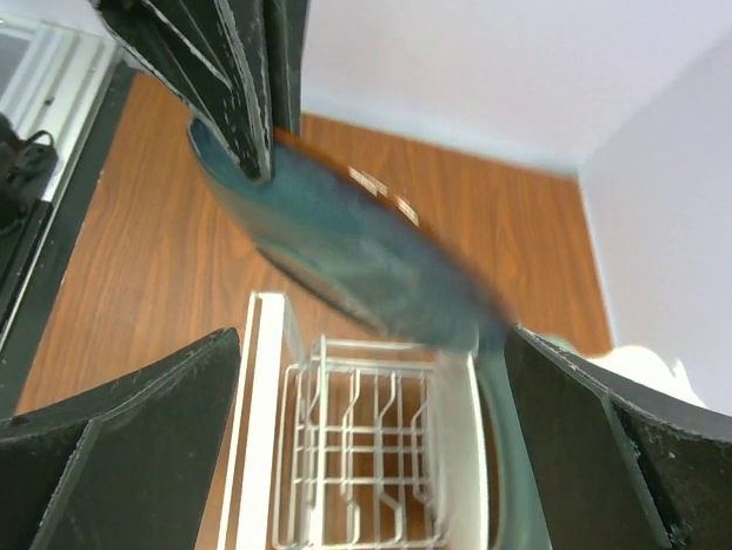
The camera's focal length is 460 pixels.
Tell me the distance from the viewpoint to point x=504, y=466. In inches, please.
12.1 inches.
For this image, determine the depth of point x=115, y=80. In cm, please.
61.4 centimeters.
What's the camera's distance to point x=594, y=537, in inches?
3.5 inches.
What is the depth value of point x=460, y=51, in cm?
61.7 centimeters.
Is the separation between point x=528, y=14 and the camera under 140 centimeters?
Yes.
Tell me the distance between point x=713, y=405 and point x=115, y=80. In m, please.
0.835 meters.
